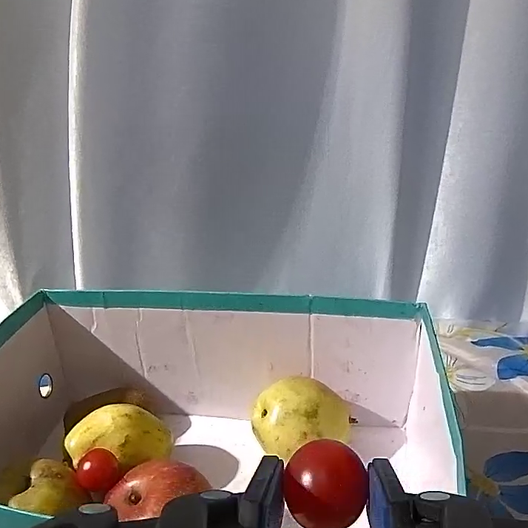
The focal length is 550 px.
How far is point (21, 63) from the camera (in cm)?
39.0
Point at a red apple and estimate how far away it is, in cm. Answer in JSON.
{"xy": [152, 484], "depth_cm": 28.6}
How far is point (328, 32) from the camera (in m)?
0.420
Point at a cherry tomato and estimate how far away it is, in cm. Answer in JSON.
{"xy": [325, 481], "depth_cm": 13.1}
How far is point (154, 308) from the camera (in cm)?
38.1
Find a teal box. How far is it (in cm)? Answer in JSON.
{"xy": [202, 353], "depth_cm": 39.7}
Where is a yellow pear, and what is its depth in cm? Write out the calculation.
Position in the image: (296, 410)
Opposite edges: (252, 429), (343, 400)
Apparent size = sqrt((343 - 252)**2 + (429 - 400)**2) = 96 px
Real size ~ 6.4 cm
Distance from the camera = focal length * real size / apparent size = 550 * 6.4 / 96 = 36.7 cm
